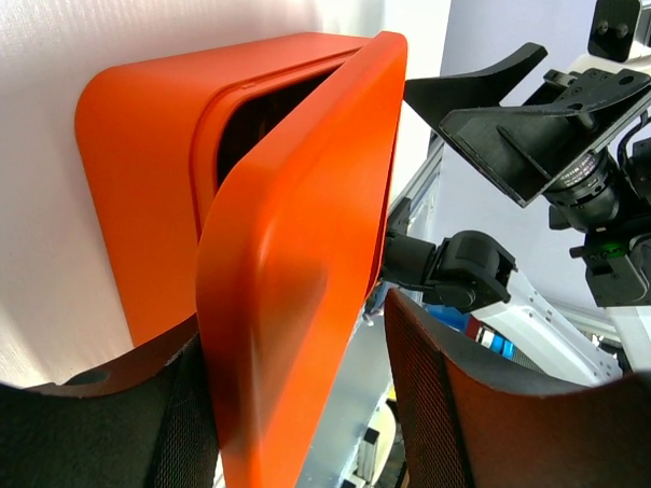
Prompt: What distance separates the box located at 137,196 from the camera? Answer in mm. Answer in JSON.
Response: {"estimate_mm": 138}

Prompt: Estimate the camera's range to the tilted lid located at 299,251. Answer in mm. Answer in JSON.
Response: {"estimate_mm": 105}

Prompt: What depth would a depth sensor at the camera report for point 527,339? Answer in mm. Answer in JSON.
Response: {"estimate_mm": 486}

Prompt: Find the depth of point 335,131. Answer in mm. Answer in JSON.
Response: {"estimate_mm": 112}

Prompt: How far away from the viewer does point 524,29 sit? Answer in mm. Answer in JSON.
Response: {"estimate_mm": 604}

